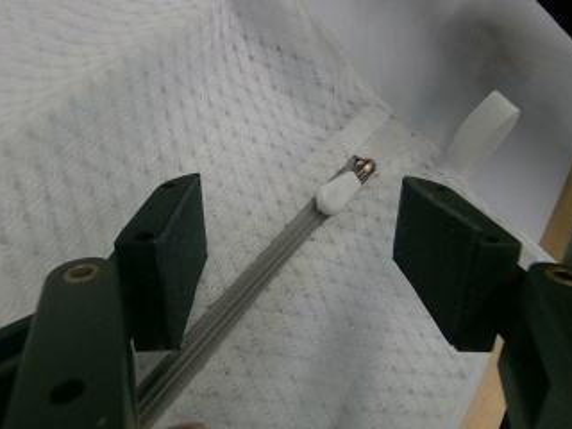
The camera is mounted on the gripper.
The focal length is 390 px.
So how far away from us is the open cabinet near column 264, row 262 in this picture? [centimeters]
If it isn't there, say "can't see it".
can't see it
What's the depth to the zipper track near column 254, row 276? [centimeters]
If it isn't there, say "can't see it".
About 12.7 centimeters.
